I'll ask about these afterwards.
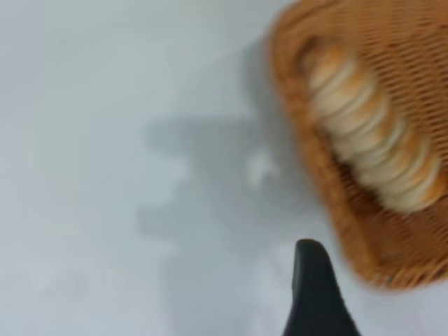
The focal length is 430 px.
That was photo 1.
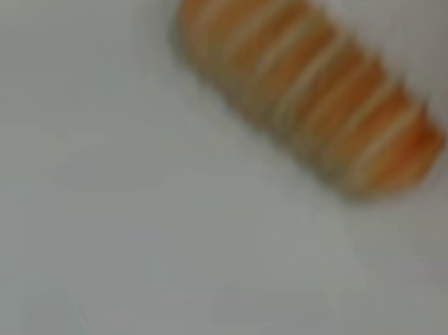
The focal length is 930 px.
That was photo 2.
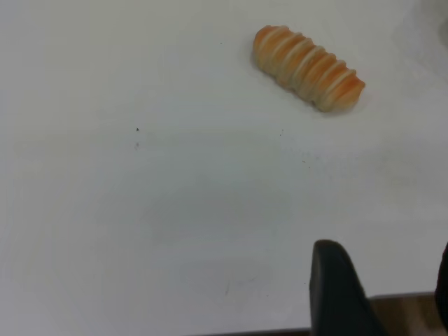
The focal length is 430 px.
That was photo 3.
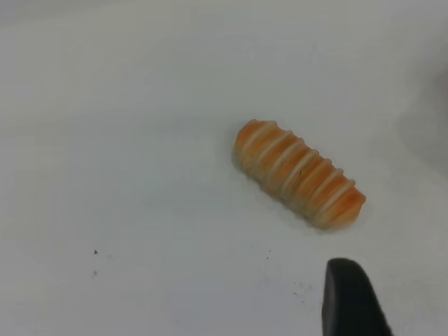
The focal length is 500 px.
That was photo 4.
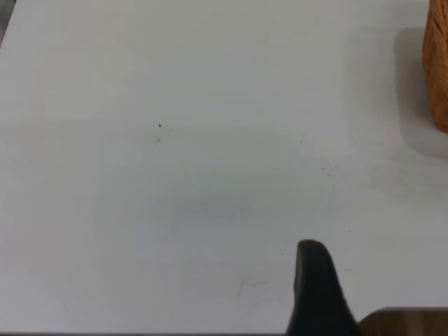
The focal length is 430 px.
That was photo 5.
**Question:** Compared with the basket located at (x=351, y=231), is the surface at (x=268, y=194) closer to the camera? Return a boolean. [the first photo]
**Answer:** False

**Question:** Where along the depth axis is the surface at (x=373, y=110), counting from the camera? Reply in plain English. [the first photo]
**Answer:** The camera is separated from the surface at (x=373, y=110) by 298 millimetres.

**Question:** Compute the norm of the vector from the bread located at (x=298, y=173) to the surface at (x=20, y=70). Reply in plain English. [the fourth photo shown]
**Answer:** As the crow flies, the bread located at (x=298, y=173) to the surface at (x=20, y=70) is 335 millimetres.

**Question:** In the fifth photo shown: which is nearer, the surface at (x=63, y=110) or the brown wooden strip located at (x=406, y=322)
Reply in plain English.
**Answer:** Measured from the camera, the closer of the surface at (x=63, y=110) and the brown wooden strip located at (x=406, y=322) is the brown wooden strip located at (x=406, y=322).

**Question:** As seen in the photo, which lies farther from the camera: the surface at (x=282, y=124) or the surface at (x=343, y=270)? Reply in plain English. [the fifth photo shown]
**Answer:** Between the surface at (x=282, y=124) and the surface at (x=343, y=270), the greater distance from the camera belongs to the surface at (x=282, y=124).

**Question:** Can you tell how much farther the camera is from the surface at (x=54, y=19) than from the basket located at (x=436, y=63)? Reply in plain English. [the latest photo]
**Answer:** The extra depth of the surface at (x=54, y=19) over the basket located at (x=436, y=63) is 97 millimetres.

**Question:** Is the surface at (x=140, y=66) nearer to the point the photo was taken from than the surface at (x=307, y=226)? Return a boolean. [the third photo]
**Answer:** False

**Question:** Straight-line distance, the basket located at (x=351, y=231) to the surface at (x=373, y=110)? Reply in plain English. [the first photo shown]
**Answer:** The Euclidean distance from the basket located at (x=351, y=231) to the surface at (x=373, y=110) measures 85 millimetres.

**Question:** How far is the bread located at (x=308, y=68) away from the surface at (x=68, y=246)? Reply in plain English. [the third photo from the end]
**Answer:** Measured in 3D, the distance from the bread located at (x=308, y=68) to the surface at (x=68, y=246) is 325 millimetres.

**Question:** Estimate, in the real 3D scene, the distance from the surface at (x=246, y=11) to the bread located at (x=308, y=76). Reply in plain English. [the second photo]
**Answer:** The bread located at (x=308, y=76) lies at a distance from the surface at (x=246, y=11) of about 43 millimetres.

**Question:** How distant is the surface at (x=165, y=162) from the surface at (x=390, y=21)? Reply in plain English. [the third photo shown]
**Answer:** As the crow flies, the surface at (x=390, y=21) to the surface at (x=165, y=162) is 358 millimetres.

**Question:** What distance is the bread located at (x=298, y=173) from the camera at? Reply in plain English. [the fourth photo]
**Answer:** The estimated depth of the bread located at (x=298, y=173) from the camera is 489 millimetres.

